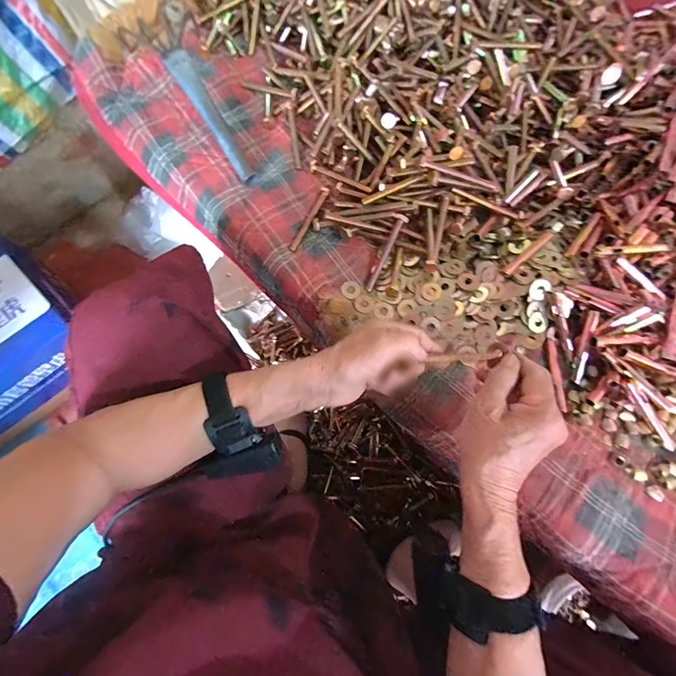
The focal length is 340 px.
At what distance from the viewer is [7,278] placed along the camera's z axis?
2.120 ft

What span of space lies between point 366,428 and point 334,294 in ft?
1.223

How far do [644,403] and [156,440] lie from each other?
474 mm

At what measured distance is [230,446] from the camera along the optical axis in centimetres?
30.6

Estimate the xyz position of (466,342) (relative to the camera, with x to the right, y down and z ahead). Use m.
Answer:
(0.154, 0.006, 0.401)

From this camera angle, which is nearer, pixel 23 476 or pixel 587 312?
pixel 23 476

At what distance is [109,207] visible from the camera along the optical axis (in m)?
0.948

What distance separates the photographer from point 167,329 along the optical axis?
31.0 cm

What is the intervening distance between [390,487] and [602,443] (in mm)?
400

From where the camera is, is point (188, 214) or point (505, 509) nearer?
point (505, 509)

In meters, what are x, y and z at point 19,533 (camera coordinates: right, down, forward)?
(-0.195, 0.120, 0.205)

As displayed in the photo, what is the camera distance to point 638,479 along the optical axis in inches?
13.56

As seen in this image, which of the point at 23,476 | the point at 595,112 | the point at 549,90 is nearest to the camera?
the point at 23,476

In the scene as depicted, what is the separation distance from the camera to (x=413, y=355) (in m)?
0.303

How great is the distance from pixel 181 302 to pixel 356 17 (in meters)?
0.507

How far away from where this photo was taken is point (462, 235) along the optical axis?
0.433 meters

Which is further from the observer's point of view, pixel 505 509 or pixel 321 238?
pixel 321 238

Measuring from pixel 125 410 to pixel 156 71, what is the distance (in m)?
0.541

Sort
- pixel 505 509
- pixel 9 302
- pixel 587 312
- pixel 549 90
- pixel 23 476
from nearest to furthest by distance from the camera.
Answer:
pixel 23 476
pixel 505 509
pixel 587 312
pixel 549 90
pixel 9 302

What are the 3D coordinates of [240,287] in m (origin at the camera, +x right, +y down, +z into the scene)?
(-0.242, -0.125, 0.829)

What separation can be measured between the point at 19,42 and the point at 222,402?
33.32 inches

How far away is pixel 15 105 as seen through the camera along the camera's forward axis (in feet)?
2.186

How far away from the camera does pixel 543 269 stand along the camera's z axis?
40.7cm
